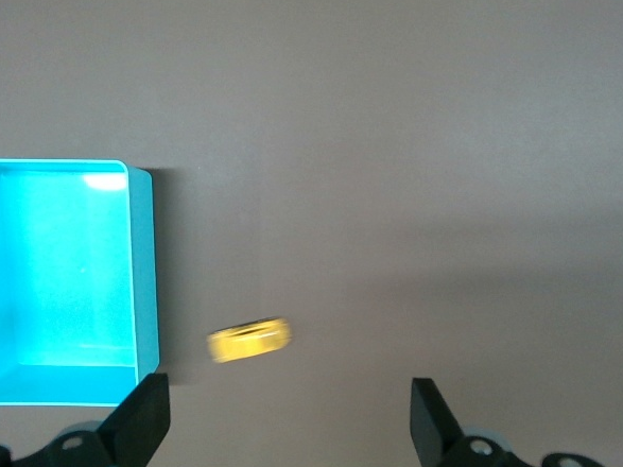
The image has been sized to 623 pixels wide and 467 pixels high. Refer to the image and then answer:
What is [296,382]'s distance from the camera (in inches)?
25.05

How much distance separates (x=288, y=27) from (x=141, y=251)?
372mm

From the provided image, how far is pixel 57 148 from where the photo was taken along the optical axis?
1.970ft

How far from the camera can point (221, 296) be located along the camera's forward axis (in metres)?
0.623

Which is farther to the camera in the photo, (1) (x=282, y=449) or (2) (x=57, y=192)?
(1) (x=282, y=449)

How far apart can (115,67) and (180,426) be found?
0.550 m

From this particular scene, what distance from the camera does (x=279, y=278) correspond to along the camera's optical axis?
2.030 ft

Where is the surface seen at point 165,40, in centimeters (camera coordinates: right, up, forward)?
(-20.6, 27.0, 58.4)

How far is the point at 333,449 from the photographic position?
648mm

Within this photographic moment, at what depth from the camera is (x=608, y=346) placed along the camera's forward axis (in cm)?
62.8

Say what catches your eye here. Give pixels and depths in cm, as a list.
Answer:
- bin (143, 273): 57.6 cm

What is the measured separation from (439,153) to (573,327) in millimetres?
344

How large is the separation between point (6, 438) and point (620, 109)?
3.490ft

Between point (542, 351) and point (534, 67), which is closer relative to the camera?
point (534, 67)

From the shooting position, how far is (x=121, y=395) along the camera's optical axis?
1.844ft

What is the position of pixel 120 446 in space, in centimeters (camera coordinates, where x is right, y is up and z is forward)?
(-5.4, -6.0, 11.4)

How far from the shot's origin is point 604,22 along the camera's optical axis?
57.9 cm
